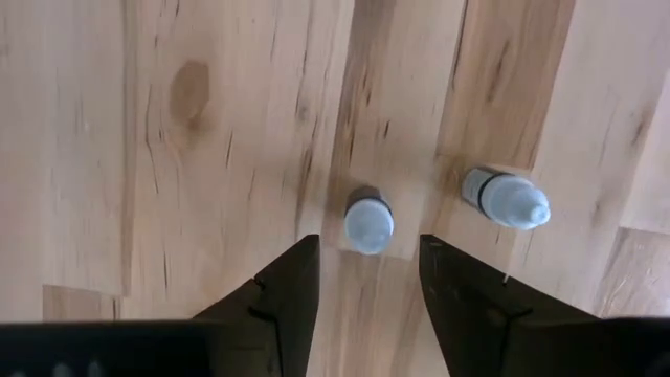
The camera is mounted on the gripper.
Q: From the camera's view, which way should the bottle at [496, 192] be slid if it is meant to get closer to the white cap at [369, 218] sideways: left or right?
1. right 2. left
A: 2.
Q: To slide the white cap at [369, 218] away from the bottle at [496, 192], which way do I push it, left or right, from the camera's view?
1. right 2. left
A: 2.
